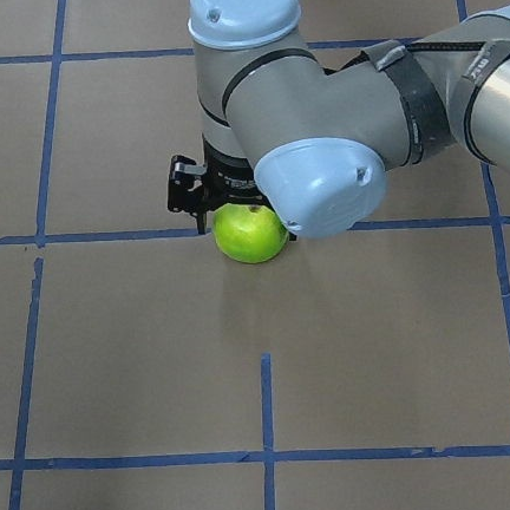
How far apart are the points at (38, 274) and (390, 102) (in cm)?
48.2
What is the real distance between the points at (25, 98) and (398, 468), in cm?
59.2
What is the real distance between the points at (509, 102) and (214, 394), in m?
0.442
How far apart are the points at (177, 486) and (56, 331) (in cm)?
20.5
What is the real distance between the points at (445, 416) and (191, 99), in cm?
44.9
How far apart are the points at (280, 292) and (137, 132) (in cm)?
25.6
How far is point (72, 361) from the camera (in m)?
0.835
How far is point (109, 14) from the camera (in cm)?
101.6
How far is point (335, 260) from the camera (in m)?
0.863
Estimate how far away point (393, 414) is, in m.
0.797
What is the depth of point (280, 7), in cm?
54.3
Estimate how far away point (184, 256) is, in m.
0.874
